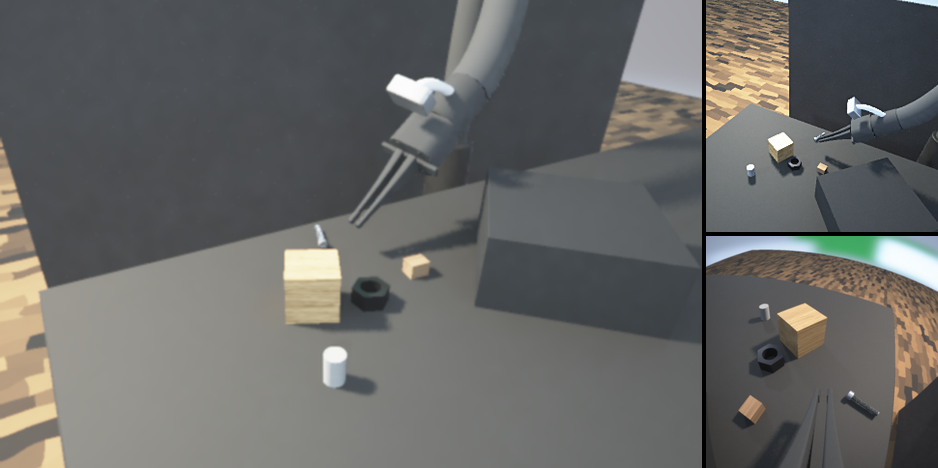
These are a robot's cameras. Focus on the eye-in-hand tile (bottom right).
If you compare the cap and the nut, the one nearest the gripper jaws is the nut.
If you compare the cube located at (802, 329) and the bolt, the one nearest the gripper jaws is the bolt.
